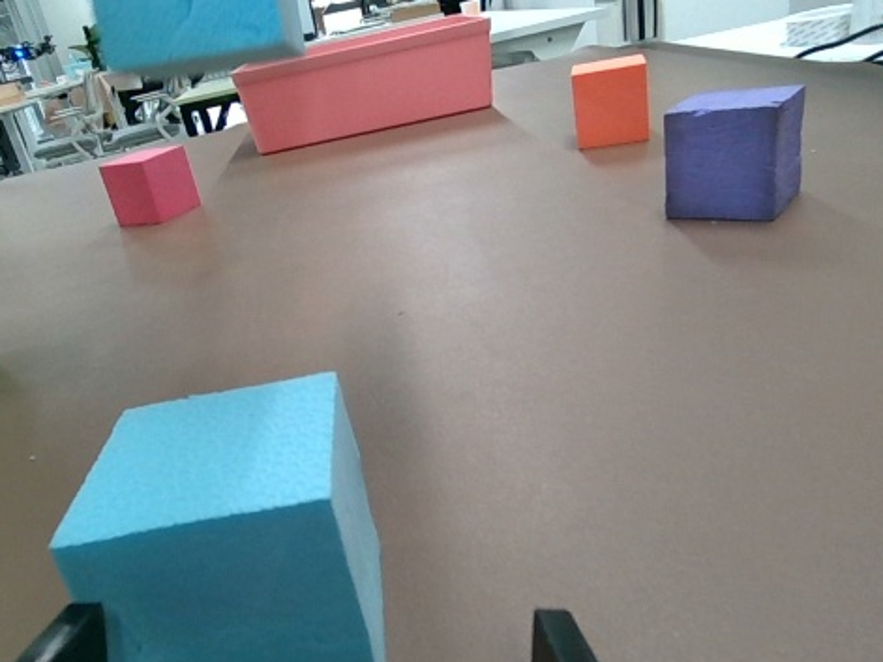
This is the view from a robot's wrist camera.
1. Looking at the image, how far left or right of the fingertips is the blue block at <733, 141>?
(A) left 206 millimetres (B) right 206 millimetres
(B) right 206 millimetres
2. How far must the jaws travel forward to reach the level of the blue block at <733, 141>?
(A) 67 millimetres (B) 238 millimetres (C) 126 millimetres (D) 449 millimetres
(B) 238 millimetres
